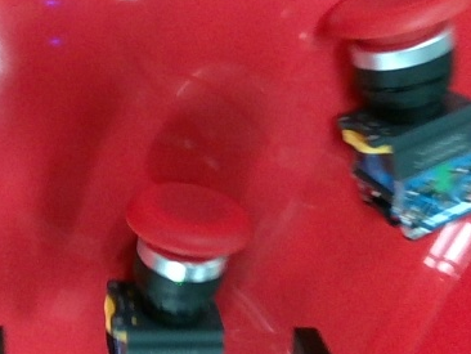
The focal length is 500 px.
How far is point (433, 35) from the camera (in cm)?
13.8
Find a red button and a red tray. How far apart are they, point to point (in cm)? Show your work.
Red button: pixel (191, 222), depth ~ 14.5 cm
Red tray: pixel (46, 26), depth ~ 14.6 cm
Gap in the image plane ~ 7.1 cm
Depth gap = 14.6 - 14.5 = 0.1 cm
Straight-line distance = sqrt(gap in the image plane**2 + depth gap**2) = sqrt(7.1**2 + 0.1**2) = 7.1 cm
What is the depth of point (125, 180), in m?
0.166
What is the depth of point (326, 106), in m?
0.172
